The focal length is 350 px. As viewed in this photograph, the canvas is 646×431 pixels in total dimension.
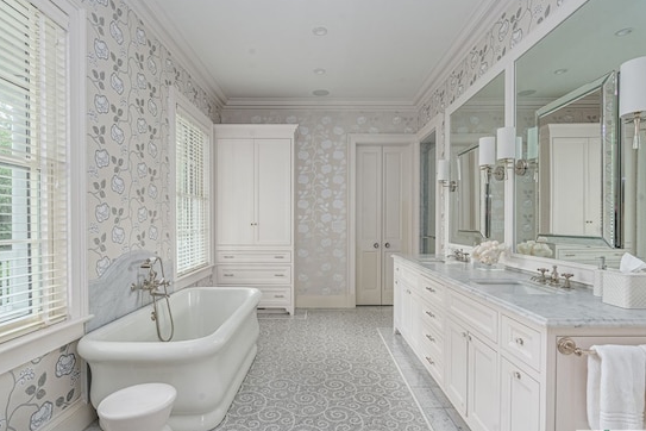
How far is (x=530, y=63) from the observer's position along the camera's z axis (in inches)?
89.5

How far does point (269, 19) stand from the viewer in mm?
2855

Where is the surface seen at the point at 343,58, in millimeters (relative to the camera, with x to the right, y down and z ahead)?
(203, -1581, 3555)

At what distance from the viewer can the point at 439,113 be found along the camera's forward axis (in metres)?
3.90

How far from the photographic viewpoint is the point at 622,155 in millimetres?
1592

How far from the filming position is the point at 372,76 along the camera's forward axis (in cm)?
401

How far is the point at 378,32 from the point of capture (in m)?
3.06

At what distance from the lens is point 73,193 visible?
188cm

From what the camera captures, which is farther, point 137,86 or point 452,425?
point 137,86

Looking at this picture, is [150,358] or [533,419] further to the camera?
[150,358]

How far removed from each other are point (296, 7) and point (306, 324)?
10.4 ft

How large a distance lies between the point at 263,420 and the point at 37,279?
4.78 ft

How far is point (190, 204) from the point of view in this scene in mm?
3753

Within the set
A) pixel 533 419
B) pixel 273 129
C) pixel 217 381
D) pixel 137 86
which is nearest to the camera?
pixel 533 419

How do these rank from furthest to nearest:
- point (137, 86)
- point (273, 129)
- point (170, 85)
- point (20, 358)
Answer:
point (273, 129)
point (170, 85)
point (137, 86)
point (20, 358)

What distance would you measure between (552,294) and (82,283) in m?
2.46

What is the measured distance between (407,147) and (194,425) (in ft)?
13.8

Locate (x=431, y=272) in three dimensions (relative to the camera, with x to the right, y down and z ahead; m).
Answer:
(0.76, 0.40, 2.44)

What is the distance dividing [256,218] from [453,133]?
2.49 m

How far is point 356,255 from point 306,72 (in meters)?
2.51

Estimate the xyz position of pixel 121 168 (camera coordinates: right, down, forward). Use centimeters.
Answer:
(-138, -32, 236)

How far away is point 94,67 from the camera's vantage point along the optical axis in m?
2.09

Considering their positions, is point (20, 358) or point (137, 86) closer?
point (20, 358)
